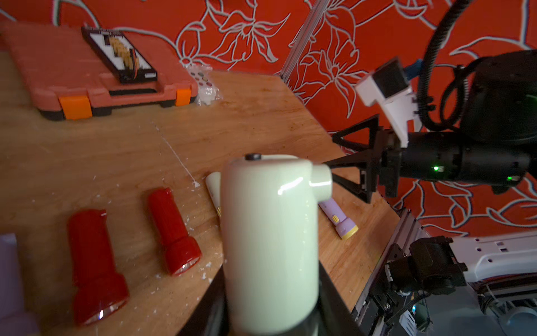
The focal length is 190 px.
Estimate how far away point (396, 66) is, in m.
0.200
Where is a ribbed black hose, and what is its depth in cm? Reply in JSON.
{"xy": [424, 88], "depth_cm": 19.8}
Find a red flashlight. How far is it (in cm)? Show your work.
Location: (181, 249)
Opposite edges: (160, 188), (187, 269)
Apparent span = √((187 − 160)² + (269 − 188)²) = 85 px
Real span ≈ 12.4 cm
Distance from the camera = focal length × real span / apparent span = 190 × 12.4 / 85 = 27.7 cm
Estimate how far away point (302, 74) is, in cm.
86.5
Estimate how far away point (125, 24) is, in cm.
43.1
